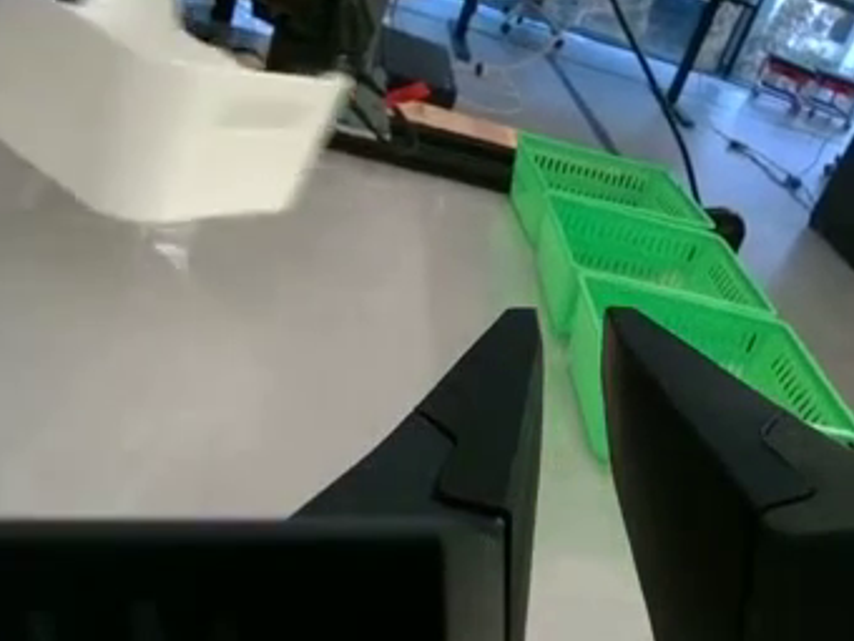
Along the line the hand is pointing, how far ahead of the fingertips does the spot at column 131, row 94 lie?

27.1cm

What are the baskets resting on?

Table

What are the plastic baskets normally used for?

They are used for holding and sorting items.

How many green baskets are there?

Three baskets

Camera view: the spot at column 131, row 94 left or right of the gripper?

left

